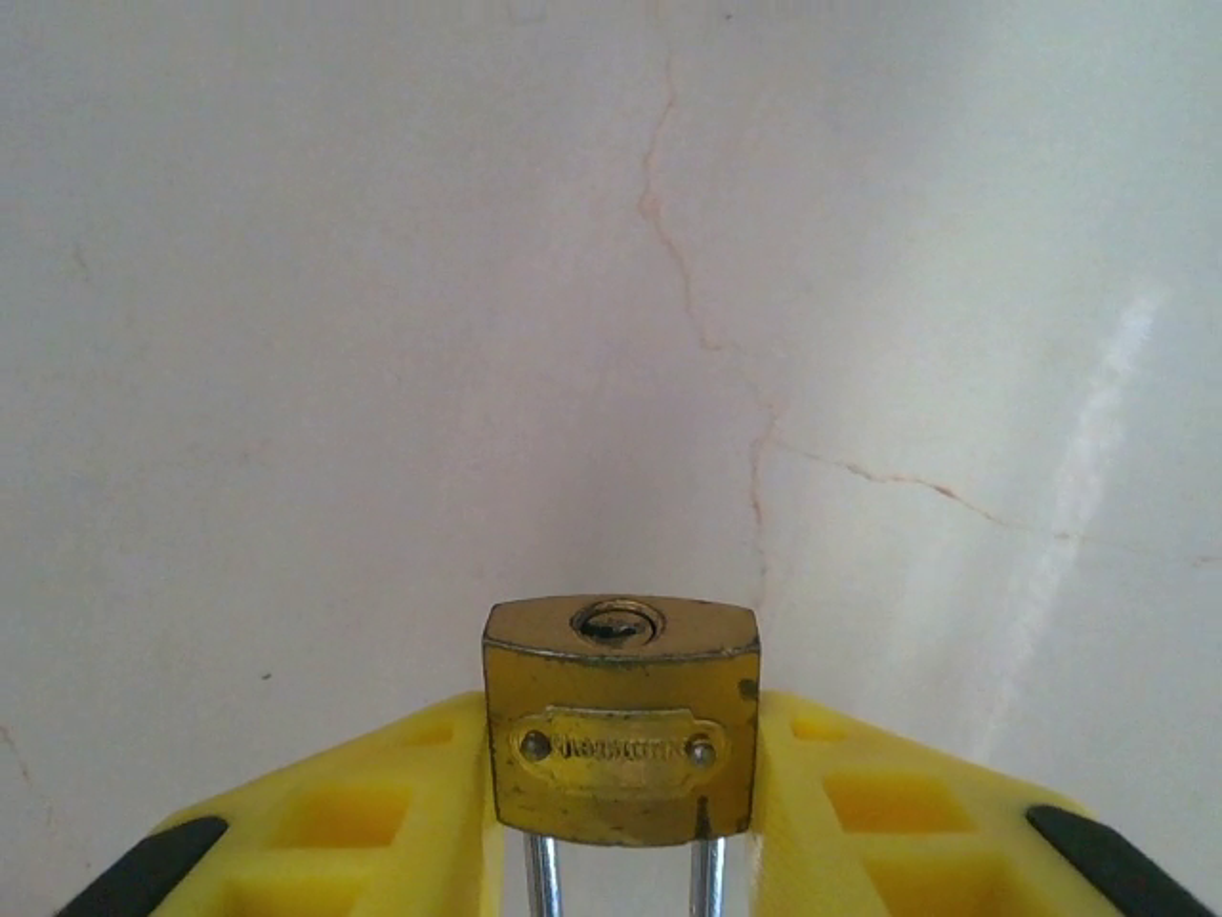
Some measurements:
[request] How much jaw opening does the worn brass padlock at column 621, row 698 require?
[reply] 29 mm wide.
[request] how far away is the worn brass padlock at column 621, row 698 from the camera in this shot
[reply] It's 77 mm away.
